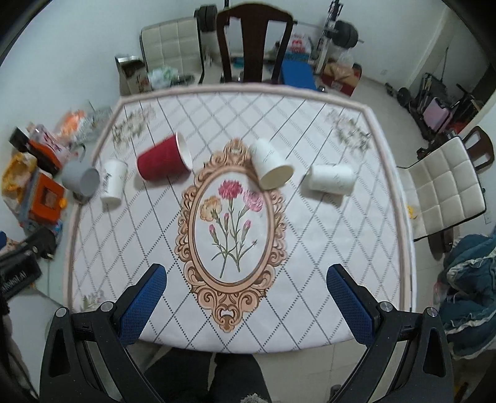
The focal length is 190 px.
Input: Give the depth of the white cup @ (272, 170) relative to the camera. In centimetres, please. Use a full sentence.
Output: The range from the camera to the white cup @ (272, 170) is 33.8 centimetres.
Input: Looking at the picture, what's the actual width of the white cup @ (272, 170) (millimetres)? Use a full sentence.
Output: Edge to edge, the white cup @ (272, 170) spans 59 millimetres.
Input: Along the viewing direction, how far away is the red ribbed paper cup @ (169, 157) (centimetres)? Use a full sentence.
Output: Along the camera's viewing axis, the red ribbed paper cup @ (169, 157) is 33.9 centimetres out.
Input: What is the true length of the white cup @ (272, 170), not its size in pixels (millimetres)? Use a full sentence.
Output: Tip to tip, the white cup @ (272, 170) measures about 103 millimetres.
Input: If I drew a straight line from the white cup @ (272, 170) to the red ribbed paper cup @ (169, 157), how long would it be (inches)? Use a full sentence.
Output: Taking depth into account, the white cup @ (272, 170) and the red ribbed paper cup @ (169, 157) are 7.8 inches apart.
